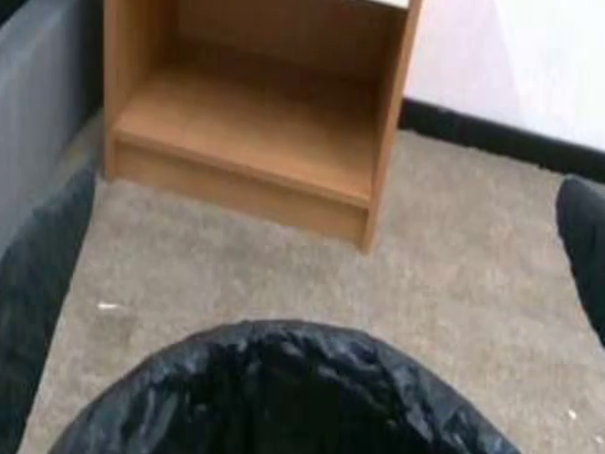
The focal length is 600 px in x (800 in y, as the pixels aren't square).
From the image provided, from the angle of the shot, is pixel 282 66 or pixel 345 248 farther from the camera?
pixel 282 66

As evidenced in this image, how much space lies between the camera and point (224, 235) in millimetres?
836

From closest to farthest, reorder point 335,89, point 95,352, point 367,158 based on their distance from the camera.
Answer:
point 95,352 → point 367,158 → point 335,89

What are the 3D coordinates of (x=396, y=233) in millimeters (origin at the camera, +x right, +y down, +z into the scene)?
(139, 7, 910)

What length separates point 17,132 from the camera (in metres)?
0.702

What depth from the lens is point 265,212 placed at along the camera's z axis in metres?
0.870

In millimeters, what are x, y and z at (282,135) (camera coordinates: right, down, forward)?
(-30, -104, 906)

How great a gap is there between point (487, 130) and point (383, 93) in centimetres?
30.1

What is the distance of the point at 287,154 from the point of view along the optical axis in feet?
2.860

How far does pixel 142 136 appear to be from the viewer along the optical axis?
0.835 metres

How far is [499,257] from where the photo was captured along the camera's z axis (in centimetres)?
92.1

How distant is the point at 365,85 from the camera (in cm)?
106.5

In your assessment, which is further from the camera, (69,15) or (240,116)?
(240,116)

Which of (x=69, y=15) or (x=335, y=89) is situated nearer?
(x=69, y=15)

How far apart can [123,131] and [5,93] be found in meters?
0.195

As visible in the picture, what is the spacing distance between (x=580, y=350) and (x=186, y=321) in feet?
1.693

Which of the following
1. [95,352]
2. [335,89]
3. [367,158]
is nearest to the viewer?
[95,352]

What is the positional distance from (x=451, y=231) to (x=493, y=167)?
0.681ft

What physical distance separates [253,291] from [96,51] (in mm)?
401

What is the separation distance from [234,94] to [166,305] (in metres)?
0.334

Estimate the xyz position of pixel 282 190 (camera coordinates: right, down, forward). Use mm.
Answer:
(-28, -39, 853)

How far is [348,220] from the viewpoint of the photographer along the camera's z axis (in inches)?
33.86

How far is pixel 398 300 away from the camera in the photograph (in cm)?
81.4
